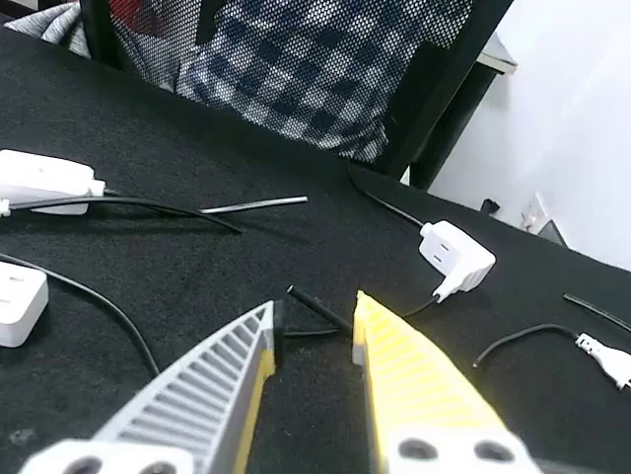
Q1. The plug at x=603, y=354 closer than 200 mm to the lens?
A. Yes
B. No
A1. B

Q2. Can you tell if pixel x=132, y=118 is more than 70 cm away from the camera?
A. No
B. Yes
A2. A

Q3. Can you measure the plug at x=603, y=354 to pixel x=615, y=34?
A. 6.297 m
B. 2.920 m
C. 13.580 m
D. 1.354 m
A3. D

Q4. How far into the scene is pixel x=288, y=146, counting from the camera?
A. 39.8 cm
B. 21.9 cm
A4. A

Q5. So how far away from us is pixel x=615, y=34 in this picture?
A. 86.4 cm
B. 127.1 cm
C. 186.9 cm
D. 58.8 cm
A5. B

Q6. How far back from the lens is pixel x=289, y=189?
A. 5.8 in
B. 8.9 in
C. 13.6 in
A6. C

